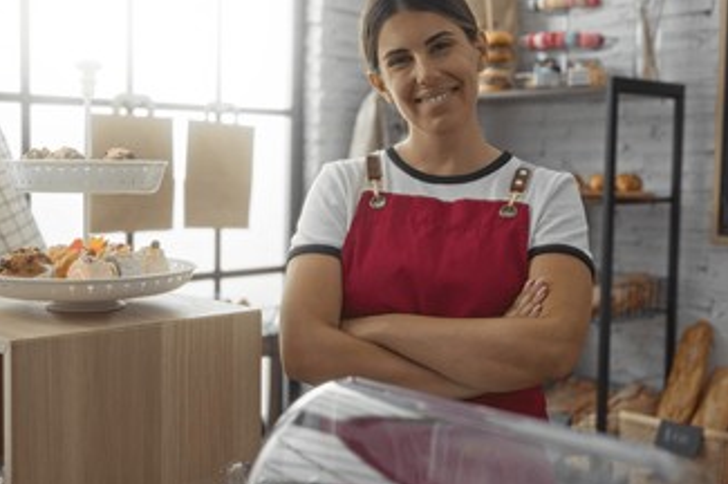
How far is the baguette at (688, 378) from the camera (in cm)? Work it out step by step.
Edges: (704, 319), (672, 422)
True span ≈ 39.9 cm
Span in pixels = √((704 - 672)² + (422 - 319)²) = 108 px
Focal length ≈ 910 px
Depth = focal length · true span / span in pixels = 910 · 39.9 / 108 = 336.2 cm
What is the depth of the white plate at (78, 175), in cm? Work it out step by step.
Edges: (11, 177), (163, 177)
True span ≈ 23.5 cm
Span in pixels = 163 - 11 = 152 px
Depth = focal length · true span / span in pixels = 910 · 23.5 / 152 = 140.7 cm
